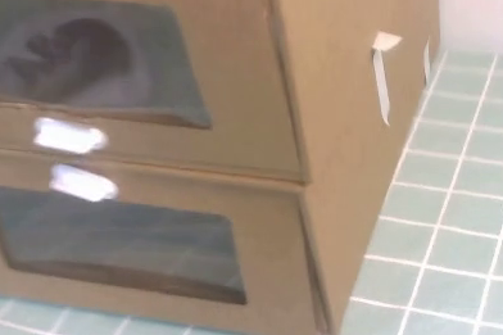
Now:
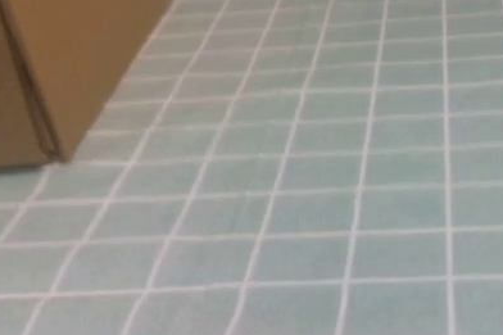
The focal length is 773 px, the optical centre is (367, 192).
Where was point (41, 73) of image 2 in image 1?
[328, 279]
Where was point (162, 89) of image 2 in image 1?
[417, 242]
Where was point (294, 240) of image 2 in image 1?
out of view
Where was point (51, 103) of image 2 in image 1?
[331, 297]
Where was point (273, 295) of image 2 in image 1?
out of view
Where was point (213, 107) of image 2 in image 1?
[468, 286]
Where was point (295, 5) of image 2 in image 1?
out of view
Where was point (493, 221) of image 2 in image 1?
out of view
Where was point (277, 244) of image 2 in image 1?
out of view
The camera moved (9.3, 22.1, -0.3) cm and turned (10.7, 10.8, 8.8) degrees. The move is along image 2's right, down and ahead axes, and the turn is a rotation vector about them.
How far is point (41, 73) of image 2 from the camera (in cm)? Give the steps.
Match in image 1: (328, 279)
Lens distortion: small
With the camera's turn undone = (328, 279) rotated by (-10.7, -10.8, -8.8) degrees = (201, 452)
Shift in y = 452 - 73 = 379 px
Pixels from centre = 452 - 192 = 260 px
Depth = (focal length × move down - pixels from centre × move ahead) / shift = (773 × 22.1 - 260 × (-0.3)) / 379 = (17083.3 - (-78)) / 379 = 17161.3 / 379 = 45.3 cm
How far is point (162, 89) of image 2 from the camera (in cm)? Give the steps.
Match in image 1: (417, 242)
Lens distortion: small
With the camera's turn undone = (417, 242) rotated by (-10.7, -10.8, -8.8) degrees = (289, 394)
Shift in y = 394 - 89 = 305 px
Pixels from centre = 394 - 192 = 202 px
Depth = (focal length × move down - pixels from centre × move ahead) / shift = (773 × 22.1 - 202 × (-0.3)) / 305 = (17083.3 - (-60.6)) / 305 = 17143.9 / 305 = 56.2 cm
